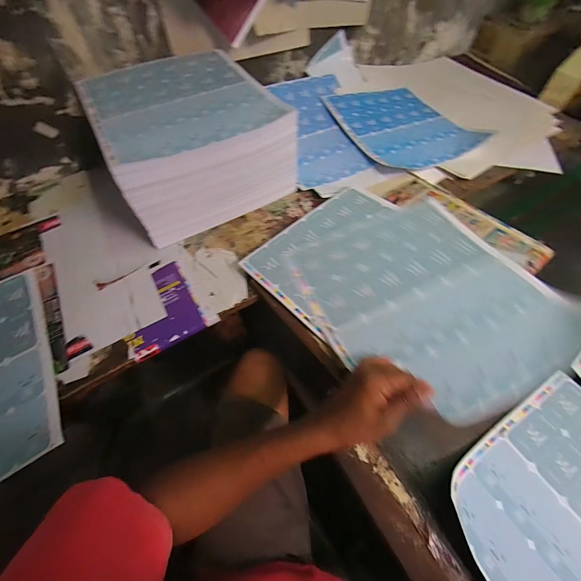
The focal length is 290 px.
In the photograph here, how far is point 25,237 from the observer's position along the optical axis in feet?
2.212

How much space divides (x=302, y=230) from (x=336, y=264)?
0.377 ft

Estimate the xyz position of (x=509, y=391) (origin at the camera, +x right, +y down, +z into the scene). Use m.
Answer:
(0.284, 0.131, 0.373)

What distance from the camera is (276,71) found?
0.882 meters

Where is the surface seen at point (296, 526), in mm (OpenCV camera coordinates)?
(10, 386, 472)

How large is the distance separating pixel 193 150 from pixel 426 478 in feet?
2.278

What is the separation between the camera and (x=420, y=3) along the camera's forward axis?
974 millimetres

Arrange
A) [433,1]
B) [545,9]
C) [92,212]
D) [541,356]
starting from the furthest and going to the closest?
[545,9] → [433,1] → [92,212] → [541,356]

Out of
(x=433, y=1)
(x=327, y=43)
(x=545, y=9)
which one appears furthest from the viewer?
(x=545, y=9)

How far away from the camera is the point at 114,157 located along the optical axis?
1.623ft

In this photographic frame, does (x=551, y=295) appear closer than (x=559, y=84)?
Yes

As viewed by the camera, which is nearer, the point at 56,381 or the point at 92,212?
the point at 56,381

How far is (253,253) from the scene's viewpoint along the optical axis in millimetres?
596

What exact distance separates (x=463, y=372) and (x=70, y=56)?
3.228 ft

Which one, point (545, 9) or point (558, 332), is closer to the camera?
point (558, 332)

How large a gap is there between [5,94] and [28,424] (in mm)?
678

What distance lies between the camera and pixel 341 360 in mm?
441

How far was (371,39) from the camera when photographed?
0.968 m

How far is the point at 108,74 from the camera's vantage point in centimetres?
67.3

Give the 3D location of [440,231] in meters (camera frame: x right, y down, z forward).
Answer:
(0.295, -0.117, 0.568)

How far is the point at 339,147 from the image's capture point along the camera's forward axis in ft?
2.689

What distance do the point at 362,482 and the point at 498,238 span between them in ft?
1.773

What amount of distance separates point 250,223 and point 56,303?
430 millimetres
